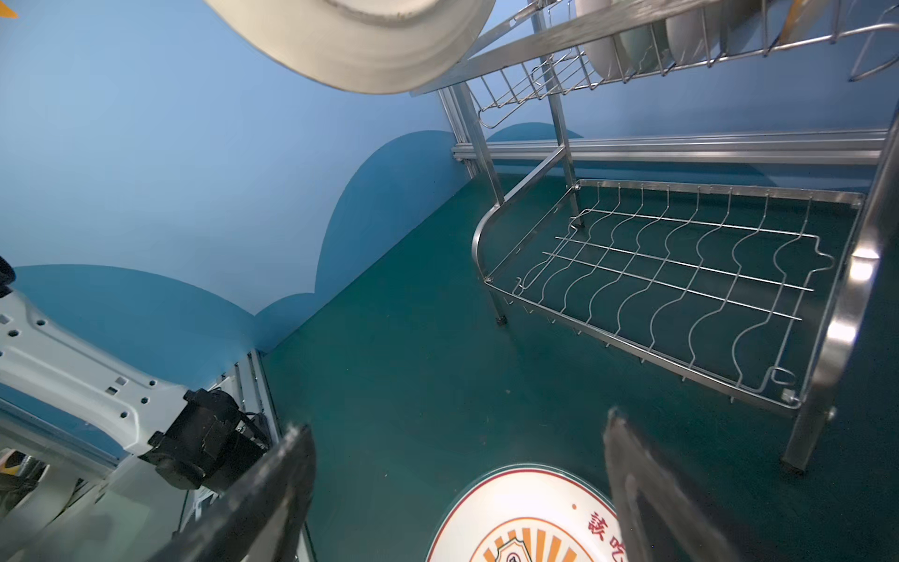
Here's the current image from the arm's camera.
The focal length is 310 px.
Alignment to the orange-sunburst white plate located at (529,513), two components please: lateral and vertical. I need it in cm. right by 7.3cm, then down by 24.0cm
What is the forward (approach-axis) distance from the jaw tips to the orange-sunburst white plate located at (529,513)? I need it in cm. approximately 10.4cm
